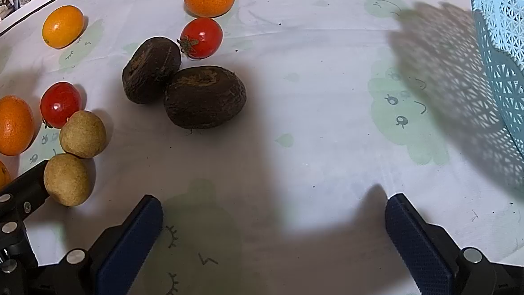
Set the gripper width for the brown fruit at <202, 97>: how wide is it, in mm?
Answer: About 39 millimeters
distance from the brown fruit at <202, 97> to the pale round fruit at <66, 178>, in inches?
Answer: About 3.1 inches
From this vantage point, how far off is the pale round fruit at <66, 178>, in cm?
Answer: About 10.0 centimeters
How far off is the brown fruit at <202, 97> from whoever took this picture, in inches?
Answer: About 4.8 inches
